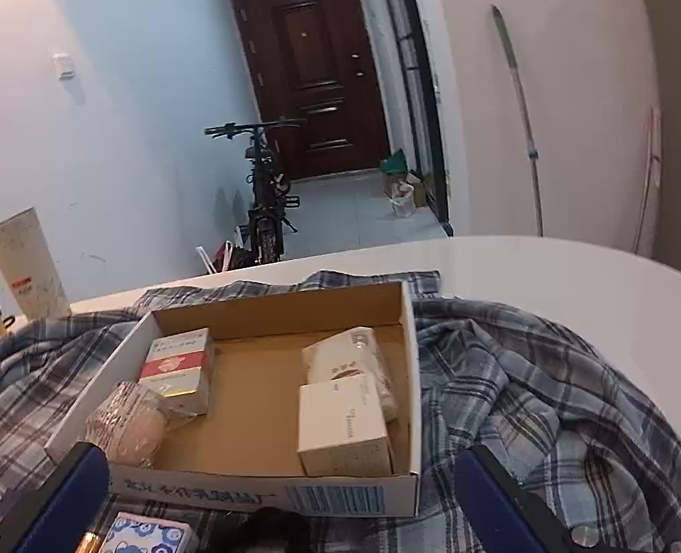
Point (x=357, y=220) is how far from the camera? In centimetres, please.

The camera is 289.1 cm from point (x=357, y=220).

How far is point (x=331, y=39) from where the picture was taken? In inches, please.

Around 139.8 in.

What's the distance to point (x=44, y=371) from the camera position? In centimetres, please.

Depth: 33.4 cm.

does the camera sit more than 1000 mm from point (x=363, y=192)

yes

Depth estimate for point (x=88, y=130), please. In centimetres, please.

Close to 118.3 cm.

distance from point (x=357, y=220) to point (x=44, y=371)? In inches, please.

About 103.8 in apart.

